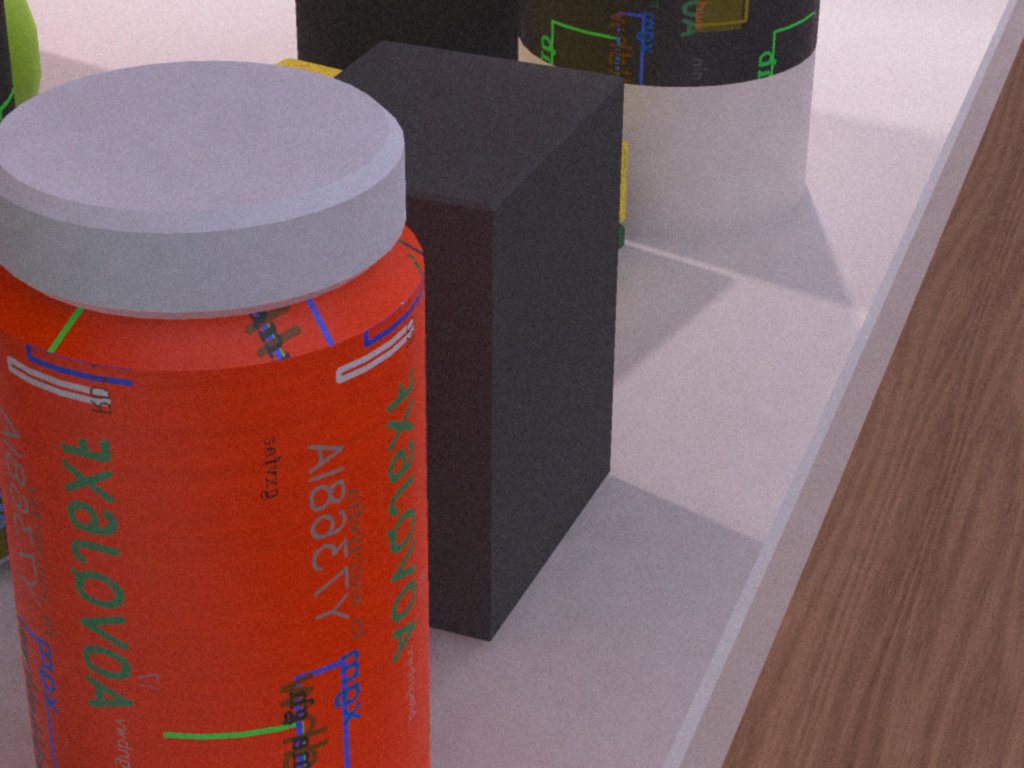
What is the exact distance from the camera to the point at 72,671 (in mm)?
301

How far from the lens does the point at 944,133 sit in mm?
595

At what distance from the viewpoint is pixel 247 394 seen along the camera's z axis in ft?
0.899

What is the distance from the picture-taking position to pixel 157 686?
0.969 ft

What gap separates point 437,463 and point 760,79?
0.188 metres

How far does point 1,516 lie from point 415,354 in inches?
5.12

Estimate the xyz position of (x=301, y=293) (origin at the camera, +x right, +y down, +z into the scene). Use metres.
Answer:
(-0.027, -0.012, 0.274)

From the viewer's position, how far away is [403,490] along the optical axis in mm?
301

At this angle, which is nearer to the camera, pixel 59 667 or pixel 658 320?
pixel 59 667

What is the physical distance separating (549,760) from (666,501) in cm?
8.4

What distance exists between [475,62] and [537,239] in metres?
0.050

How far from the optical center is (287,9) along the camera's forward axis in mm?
680

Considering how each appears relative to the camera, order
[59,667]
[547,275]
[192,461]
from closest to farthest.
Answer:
1. [192,461]
2. [59,667]
3. [547,275]

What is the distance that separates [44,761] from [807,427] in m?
0.193

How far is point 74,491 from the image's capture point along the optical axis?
28.4 centimetres

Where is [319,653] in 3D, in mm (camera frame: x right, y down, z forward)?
(-27, 37, 298)

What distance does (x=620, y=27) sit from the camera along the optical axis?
51.0cm

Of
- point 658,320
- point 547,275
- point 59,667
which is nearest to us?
point 59,667

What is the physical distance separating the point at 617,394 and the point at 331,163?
0.194 meters

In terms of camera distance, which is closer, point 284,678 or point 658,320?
point 284,678

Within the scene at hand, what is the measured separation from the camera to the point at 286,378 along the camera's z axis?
0.275 metres

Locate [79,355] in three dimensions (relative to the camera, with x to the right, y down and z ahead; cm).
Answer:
(-5.5, -0.4, 27.3)

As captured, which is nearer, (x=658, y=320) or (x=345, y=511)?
(x=345, y=511)
